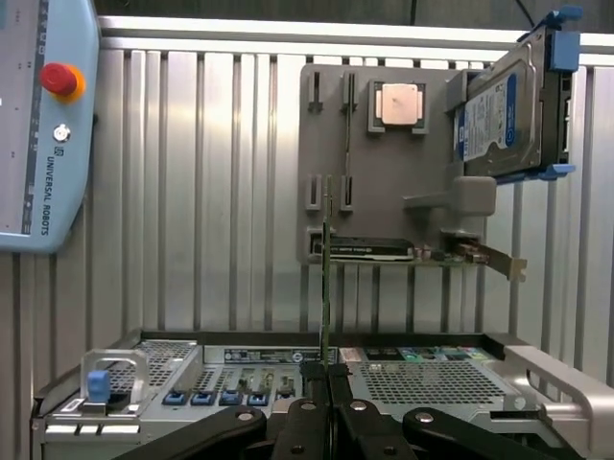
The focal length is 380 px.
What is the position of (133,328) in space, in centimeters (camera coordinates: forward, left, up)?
(41.5, 19.1, -10.4)

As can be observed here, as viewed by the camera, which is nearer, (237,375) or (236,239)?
(237,375)

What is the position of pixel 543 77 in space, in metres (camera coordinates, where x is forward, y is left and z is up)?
(0.265, -0.168, 0.112)

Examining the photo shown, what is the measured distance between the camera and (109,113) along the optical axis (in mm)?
408

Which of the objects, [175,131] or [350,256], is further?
[175,131]

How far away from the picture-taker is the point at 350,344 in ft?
1.339

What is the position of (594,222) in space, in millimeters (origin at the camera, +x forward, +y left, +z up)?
(430, -332, 13)

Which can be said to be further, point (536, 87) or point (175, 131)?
point (175, 131)

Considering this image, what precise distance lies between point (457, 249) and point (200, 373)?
0.284 m

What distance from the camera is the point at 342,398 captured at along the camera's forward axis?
11.5cm

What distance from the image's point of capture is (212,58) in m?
0.410

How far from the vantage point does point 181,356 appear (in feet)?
1.209

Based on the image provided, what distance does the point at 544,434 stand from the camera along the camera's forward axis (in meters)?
0.276

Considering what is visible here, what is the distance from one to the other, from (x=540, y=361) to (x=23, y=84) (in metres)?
0.559

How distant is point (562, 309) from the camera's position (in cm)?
43.2

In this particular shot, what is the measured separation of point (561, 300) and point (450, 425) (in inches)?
16.69

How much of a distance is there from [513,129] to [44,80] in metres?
0.420

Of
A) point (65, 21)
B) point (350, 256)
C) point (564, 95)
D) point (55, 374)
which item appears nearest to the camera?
point (564, 95)

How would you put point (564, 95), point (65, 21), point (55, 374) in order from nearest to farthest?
point (564, 95), point (65, 21), point (55, 374)

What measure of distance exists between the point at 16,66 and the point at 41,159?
96mm

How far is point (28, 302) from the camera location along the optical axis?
1.356 ft

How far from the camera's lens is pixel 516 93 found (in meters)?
0.294

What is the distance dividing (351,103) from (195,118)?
17.0cm
